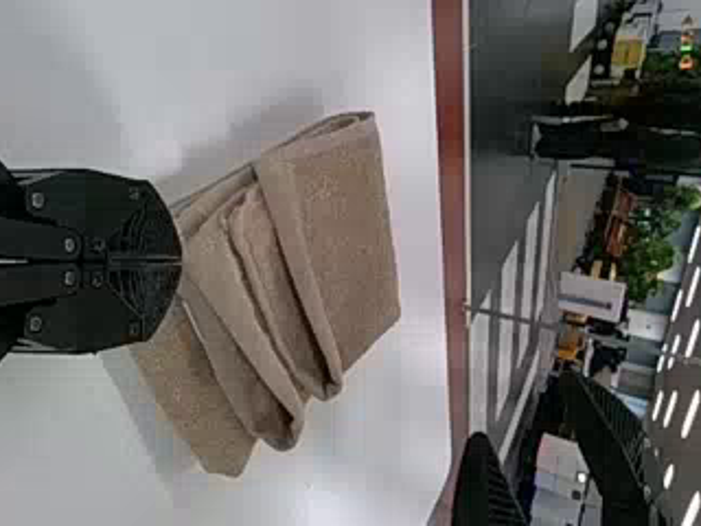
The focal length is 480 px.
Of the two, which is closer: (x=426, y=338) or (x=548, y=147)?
(x=426, y=338)

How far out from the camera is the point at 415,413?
0.657 meters

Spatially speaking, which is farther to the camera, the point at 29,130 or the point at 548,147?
the point at 548,147

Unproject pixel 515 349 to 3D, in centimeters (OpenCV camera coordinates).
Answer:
(198.6, 104.2, 575.1)

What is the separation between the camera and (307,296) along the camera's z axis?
11.76 inches

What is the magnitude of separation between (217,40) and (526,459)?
8733 mm

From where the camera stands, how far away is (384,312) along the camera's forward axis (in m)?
0.388

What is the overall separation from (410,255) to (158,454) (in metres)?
0.348

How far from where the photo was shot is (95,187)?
0.493 feet

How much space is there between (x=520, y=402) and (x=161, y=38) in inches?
284.73

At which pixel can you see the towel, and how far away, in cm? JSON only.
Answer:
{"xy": [347, 231], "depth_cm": 33.6}

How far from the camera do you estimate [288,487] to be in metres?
0.406

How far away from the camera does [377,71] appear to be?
0.413 m

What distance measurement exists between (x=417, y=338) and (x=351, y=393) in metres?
0.160

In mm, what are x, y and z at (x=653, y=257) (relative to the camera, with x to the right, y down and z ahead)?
(5975, -109, 9420)

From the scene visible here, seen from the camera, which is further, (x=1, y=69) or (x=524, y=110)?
(x=524, y=110)

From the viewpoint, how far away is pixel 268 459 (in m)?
0.375

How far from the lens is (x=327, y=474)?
0.466 meters
